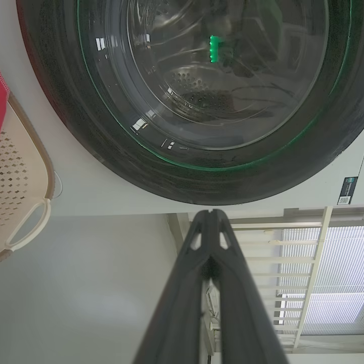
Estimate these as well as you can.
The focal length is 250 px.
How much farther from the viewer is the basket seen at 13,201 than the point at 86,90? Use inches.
3.8 inches

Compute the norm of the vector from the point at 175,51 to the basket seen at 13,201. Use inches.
14.9 inches

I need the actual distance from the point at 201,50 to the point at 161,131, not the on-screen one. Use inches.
5.8 inches

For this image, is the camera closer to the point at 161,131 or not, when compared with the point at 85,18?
no

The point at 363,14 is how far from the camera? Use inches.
9.9 inches

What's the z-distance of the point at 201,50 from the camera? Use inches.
14.9 inches

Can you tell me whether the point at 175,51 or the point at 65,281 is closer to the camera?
the point at 175,51

